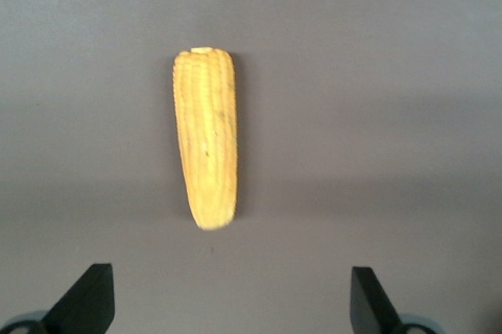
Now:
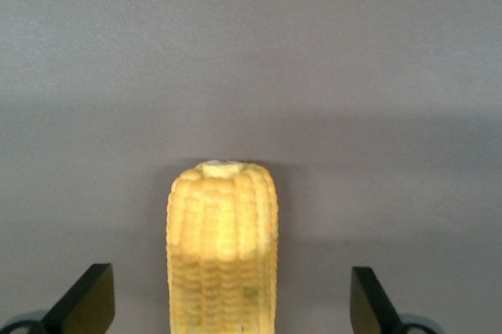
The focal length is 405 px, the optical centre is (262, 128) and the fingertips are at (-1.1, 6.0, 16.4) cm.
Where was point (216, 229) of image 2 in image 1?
[199, 78]
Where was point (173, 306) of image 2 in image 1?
[179, 126]
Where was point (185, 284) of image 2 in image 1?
[184, 110]
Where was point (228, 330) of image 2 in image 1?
[208, 134]
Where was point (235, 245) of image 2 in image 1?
[209, 86]
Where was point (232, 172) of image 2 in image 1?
[207, 51]
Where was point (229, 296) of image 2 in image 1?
[207, 115]
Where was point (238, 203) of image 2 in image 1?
[210, 64]
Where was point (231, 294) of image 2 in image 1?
[208, 114]
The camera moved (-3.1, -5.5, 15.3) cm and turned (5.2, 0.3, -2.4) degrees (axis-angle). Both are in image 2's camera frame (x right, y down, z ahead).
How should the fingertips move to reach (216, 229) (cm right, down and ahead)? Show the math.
Match in image 1: (199, 78)
Lens distortion: small
Corrected for the turn = (199, 78) rotated by (-5.2, -0.3, 2.4) degrees = (199, 112)
Parallax in y = 112 - 229 = -117 px
Pixels from centre = 112 - 128 = -16 px
Depth = (focal length * move down - pixels from centre * move ahead) / parallax = (405 * (-5.5) - (-16) * 15.3) / (-117) = (-2227.5 - (-244.8)) / (-117) = -1982.7 / (-117) = 16.9 cm
Right of the camera = (x - centre x) * depth / focal length = (216 - 262) * 16.9 / 405 = -1.9 cm
Down from the camera = (y - centre y) * depth / focal length = (229 - 128) * 16.9 / 405 = 4.2 cm
Offset = (right, down, depth) - fingertips = (-1.9, 4.2, 16.9) - (-1.1, 6.0, 16.4) = (-0.8, -1.8, 0.5) cm
Is that point where the fingertips would close? maybe
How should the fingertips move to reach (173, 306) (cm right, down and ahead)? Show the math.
Match in image 1: (179, 126)
Lens distortion: small
Corrected for the turn = (179, 126) rotated by (-5.2, -0.3, 2.4) degrees = (176, 159)
Parallax in y = 159 - 306 = -147 px
Pixels from centre = 159 - 128 = 31 px
Depth = (focal length * move down - pixels from centre * move ahead) / parallax = (405 * (-5.5) - 31 * 15.3) / (-147) = (-2227.5 - 474.3) / (-147) = -2701.8 / (-147) = 18.4 cm
Right of the camera = (x - centre x) * depth / focal length = (173 - 262) * 18.4 / 405 = -4.0 cm
Down from the camera = (y - centre y) * depth / focal length = (306 - 128) * 18.4 / 405 = 8.1 cm
Offset = (right, down, depth) - fingertips = (-4.0, 8.1, 18.4) - (-1.1, 6.0, 16.4) = (-2.9, 2.1, 2.0) cm
Is that point where the fingertips would close? no
